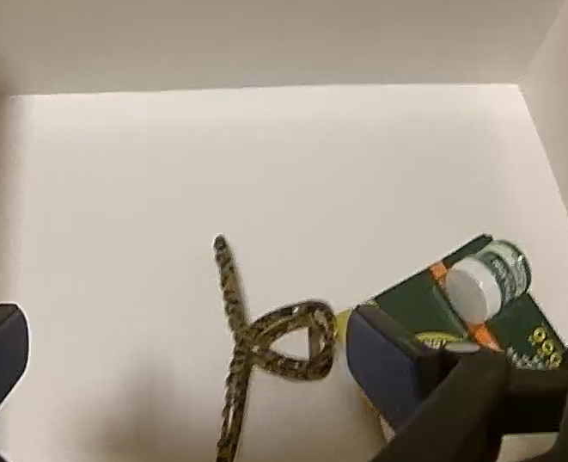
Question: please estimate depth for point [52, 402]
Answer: about 267 mm

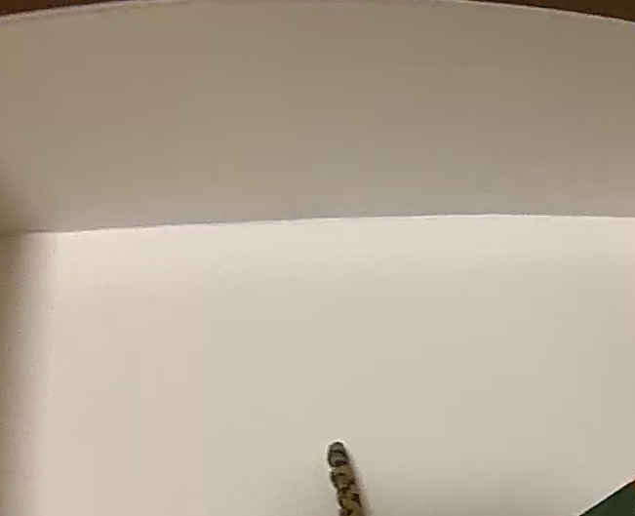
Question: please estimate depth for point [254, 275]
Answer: about 274 mm

